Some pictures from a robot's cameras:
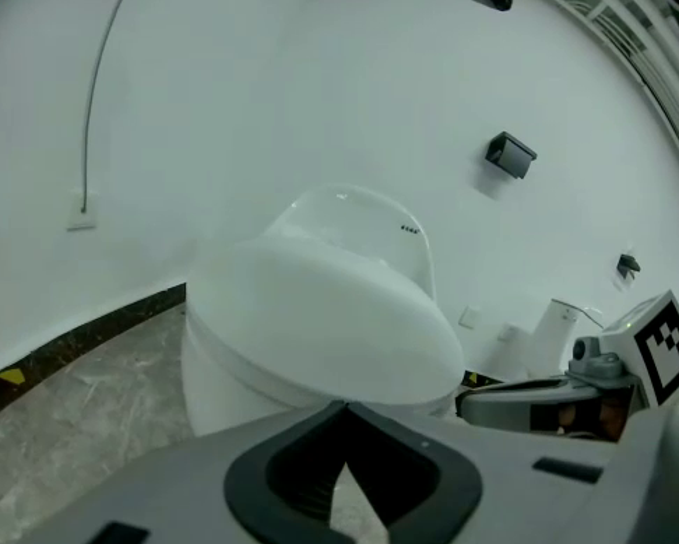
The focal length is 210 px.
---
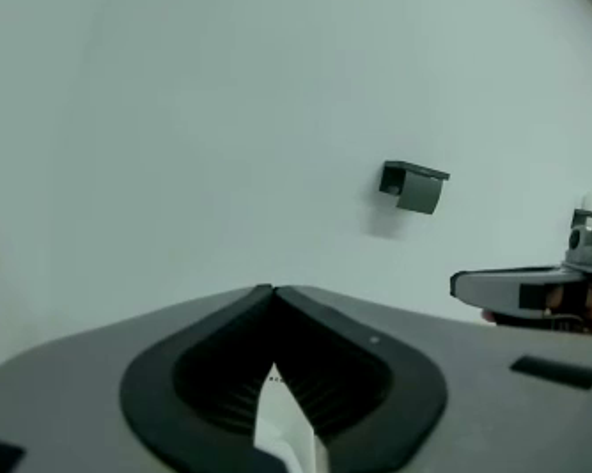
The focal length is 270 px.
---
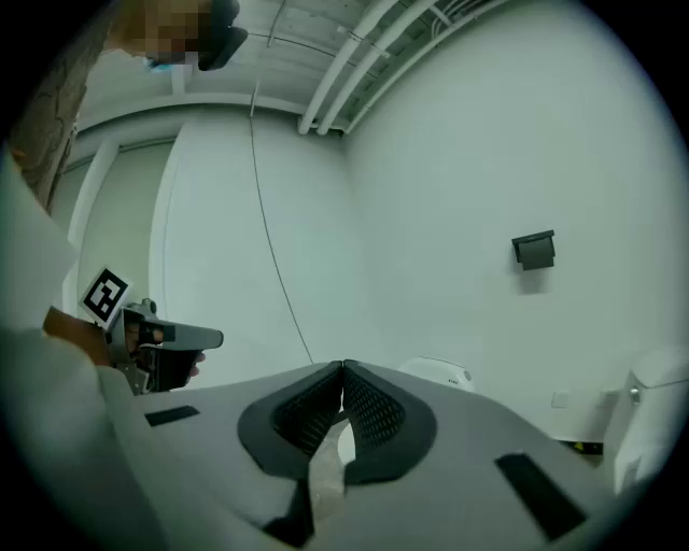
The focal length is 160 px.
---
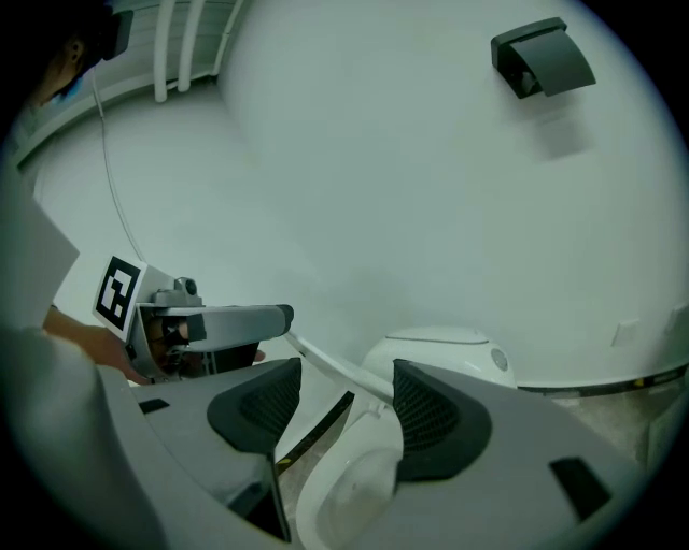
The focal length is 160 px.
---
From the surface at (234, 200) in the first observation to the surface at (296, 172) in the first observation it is 0.31m.
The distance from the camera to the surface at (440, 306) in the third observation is 0.89m.
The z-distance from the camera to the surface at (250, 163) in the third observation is 1.03m.
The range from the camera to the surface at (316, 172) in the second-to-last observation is 1.34m.
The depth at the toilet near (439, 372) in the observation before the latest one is 0.60m.
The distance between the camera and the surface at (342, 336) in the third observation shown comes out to 1.17m.
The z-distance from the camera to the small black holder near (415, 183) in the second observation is 0.76m.
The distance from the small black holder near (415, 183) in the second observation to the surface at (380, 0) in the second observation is 0.66m.
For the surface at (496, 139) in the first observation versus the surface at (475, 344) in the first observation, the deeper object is the surface at (475, 344) in the first observation.
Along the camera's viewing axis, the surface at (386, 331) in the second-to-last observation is 1.31m out.
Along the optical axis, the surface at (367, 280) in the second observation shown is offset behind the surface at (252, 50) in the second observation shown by 0.25m.
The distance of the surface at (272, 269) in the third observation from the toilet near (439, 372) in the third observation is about 1.09m.
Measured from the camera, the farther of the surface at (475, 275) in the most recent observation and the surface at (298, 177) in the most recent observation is the surface at (298, 177) in the most recent observation.
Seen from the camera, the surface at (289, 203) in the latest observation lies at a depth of 0.84m.
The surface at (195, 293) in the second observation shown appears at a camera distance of 0.86m.
